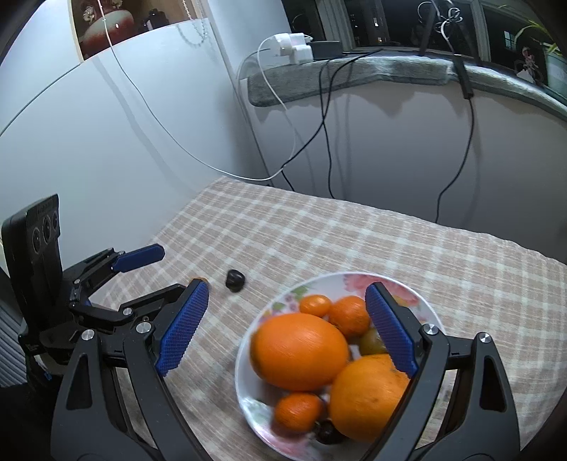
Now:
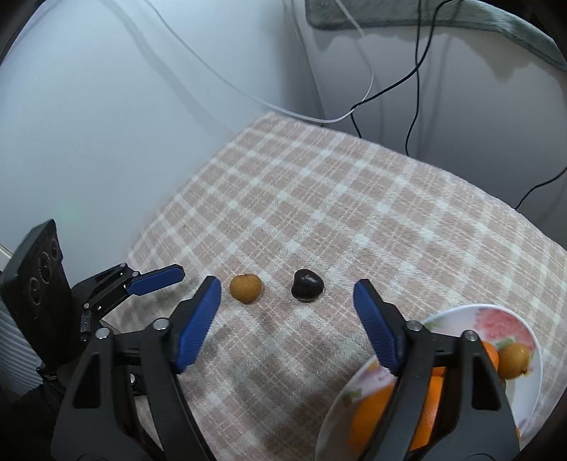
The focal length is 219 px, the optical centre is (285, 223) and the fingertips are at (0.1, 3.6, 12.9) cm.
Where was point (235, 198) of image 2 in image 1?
[195, 236]
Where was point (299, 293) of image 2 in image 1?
[229, 283]
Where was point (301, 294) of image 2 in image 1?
[230, 284]
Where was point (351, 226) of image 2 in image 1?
[266, 244]
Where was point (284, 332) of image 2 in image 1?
[222, 312]
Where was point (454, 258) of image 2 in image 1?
[338, 254]
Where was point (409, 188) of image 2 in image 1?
[308, 216]
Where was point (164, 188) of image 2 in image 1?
[144, 230]
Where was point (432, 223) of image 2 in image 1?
[322, 235]
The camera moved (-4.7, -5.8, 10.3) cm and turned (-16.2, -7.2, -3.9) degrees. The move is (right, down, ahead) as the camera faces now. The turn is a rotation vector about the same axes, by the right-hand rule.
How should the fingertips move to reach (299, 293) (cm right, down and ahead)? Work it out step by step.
Same point in image 1: (229, 283)
Lens distortion: small
With the camera's turn undone = (229, 283) rotated by (16.2, 7.2, 3.9) degrees = (257, 216)
Disparity in y = 216 − 293 = -77 px
Pixels from centre = 216 − 223 = -7 px
Depth = (focal length × move down − pixels from centre × move ahead) / disparity = (219 × (-5.8) − (-7) × 10.3) / (-77) = (-1270.2 − (-72.1)) / (-77) = -1198.1 / (-77) = 15.6 cm
Right of the camera = (x − centre x) × depth / focal length = (299 − 285) × 15.6 / 219 = 1.0 cm
Down from the camera = (y − centre y) × depth / focal length = (293 − 223) × 15.6 / 219 = 5.0 cm
From the fingertips = (right, down, depth) − fingertips = (1.0, 5.0, 15.6) − (0.1, 3.6, 12.9) = (0.9, 1.4, 2.7) cm
Is that point where the fingertips would close? no
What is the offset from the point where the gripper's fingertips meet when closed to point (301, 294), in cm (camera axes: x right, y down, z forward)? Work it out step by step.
Same point in image 1: (230, 284)
Lens distortion: small
With the camera's turn undone = (230, 284) rotated by (16.2, 7.2, 3.9) degrees = (258, 217)
Disparity in y = 217 − 294 = -77 px
Pixels from centre = 217 − 223 = -6 px
Depth = (focal length × move down − pixels from centre × move ahead) / disparity = (219 × (-5.8) − (-6) × 10.3) / (-77) = (-1270.2 − (-61.8)) / (-77) = -1208.4 / (-77) = 15.7 cm
Right of the camera ≈ 1.2 cm
Down from the camera ≈ 5.3 cm
From the fingertips = (right, down, depth) − fingertips = (1.2, 5.3, 15.7) − (0.1, 3.6, 12.9) = (1.1, 1.7, 2.8) cm
Is that point where the fingertips would close? no
